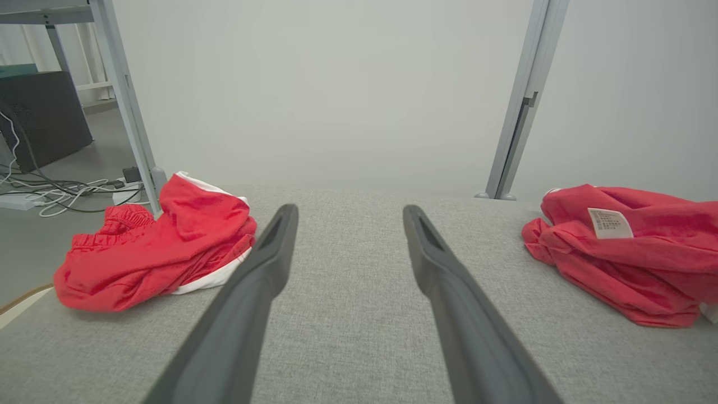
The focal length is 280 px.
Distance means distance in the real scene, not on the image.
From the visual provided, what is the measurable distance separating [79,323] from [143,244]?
8.2cm

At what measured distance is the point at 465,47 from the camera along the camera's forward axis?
0.590 m

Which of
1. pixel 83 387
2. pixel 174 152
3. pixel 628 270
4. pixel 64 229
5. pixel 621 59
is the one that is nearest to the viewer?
pixel 83 387

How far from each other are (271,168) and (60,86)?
5.518 feet

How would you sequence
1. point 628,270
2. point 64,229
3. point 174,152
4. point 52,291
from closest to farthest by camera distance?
point 628,270
point 52,291
point 174,152
point 64,229

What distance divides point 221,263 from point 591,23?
79.1 cm

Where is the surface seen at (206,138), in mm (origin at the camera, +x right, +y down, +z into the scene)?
(-427, -167, 774)

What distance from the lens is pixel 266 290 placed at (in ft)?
0.246

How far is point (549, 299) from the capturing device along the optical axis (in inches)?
9.74

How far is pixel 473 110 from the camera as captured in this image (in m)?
0.645

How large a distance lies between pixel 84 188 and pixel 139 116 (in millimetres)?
729

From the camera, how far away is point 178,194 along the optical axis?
11.51 inches

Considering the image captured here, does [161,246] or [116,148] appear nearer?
[161,246]

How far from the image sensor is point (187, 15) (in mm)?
628

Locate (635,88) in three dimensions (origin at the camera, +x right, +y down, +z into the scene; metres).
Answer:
(0.612, -0.242, 0.574)

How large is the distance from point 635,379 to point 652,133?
705 mm

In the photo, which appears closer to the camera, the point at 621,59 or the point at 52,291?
the point at 52,291

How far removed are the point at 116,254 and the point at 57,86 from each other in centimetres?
201.3

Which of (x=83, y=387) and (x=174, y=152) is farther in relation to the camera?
(x=174, y=152)

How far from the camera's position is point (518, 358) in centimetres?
5.4

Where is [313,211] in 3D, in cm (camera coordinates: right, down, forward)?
(-6.3, 2.0, 39.1)

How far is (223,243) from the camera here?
0.892ft

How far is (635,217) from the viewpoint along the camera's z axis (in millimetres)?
224
